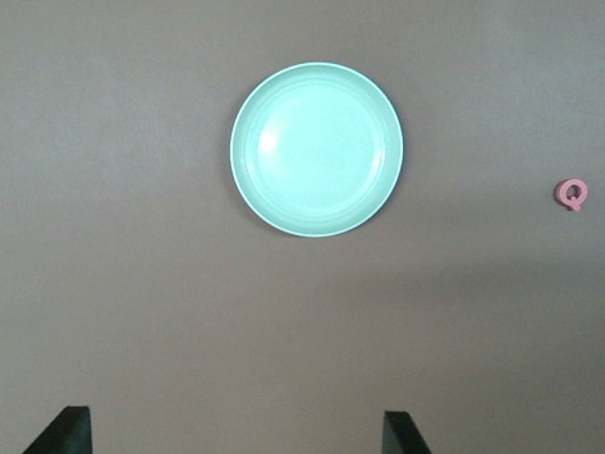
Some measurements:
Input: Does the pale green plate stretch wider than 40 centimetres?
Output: No.
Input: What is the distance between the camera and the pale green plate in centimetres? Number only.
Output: 59.2
